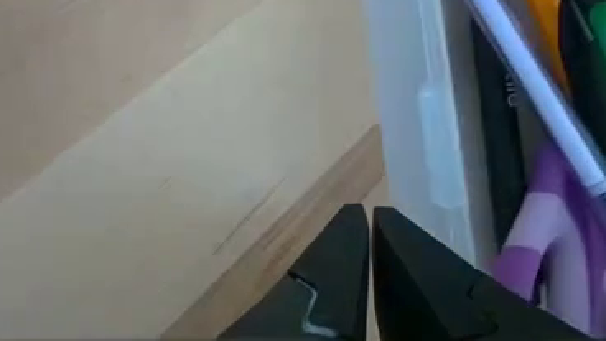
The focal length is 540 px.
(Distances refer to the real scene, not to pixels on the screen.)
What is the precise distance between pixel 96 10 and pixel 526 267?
121 mm

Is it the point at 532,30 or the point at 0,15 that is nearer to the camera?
the point at 0,15

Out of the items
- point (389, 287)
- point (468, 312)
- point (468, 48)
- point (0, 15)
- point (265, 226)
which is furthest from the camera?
point (468, 48)

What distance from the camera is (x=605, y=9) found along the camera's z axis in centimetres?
14.1

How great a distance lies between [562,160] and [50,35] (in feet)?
0.438

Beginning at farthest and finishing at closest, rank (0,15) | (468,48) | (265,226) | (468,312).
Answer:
(468,48) → (265,226) → (0,15) → (468,312)

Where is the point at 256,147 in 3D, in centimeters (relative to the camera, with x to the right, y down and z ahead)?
(-1.2, -0.6, 13.4)

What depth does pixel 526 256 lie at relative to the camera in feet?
0.447

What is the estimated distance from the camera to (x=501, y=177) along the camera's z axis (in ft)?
0.498

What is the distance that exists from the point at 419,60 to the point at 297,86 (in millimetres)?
32

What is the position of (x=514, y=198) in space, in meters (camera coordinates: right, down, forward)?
(0.060, 0.008, 0.151)

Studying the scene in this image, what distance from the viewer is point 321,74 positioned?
0.466ft

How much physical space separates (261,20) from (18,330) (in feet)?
0.292

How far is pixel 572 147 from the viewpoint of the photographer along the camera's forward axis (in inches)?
5.53

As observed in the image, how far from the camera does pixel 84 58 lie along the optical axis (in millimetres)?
120

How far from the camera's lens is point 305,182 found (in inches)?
5.48

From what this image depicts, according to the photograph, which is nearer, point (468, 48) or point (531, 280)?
point (531, 280)

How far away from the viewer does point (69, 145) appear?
0.118 m

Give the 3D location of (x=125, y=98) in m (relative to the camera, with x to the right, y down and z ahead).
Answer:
(-0.041, -0.017, 0.123)

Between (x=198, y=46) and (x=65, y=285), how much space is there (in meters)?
0.062

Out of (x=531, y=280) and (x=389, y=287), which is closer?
(x=389, y=287)

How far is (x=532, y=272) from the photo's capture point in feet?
0.445

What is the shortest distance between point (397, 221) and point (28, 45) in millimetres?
87
